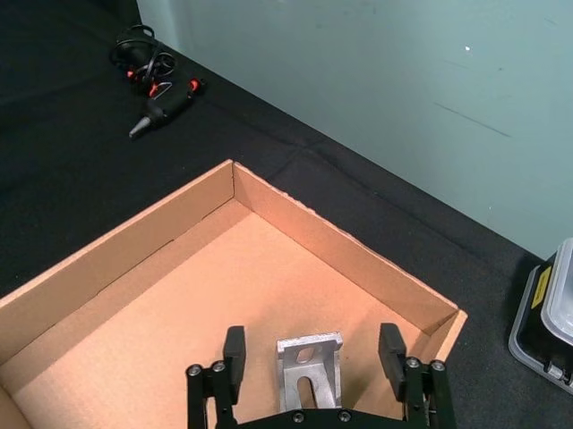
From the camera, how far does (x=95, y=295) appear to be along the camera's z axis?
9.24 inches

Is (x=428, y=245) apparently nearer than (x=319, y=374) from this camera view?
No

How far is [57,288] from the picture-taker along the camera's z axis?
0.208 metres

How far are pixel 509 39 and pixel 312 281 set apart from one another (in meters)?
0.434

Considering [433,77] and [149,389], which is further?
[433,77]

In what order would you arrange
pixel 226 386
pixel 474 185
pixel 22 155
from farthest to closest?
pixel 474 185, pixel 22 155, pixel 226 386

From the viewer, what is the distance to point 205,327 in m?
0.228

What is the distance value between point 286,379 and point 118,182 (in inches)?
8.72

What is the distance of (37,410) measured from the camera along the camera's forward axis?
0.618 ft

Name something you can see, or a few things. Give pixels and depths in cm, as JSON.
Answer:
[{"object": "angle iron", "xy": [309, 368], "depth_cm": 21.0}]

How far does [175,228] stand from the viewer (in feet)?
0.878

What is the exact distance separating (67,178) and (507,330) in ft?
1.226

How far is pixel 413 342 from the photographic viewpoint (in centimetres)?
23.6

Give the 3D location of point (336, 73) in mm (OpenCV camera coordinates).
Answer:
(95, -268, 663)

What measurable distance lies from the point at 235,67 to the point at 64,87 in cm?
51.6

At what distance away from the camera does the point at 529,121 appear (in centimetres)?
48.5

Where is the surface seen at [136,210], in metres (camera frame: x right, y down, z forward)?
(-0.124, -0.004, 0.292)

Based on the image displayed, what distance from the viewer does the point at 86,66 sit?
1.437 feet
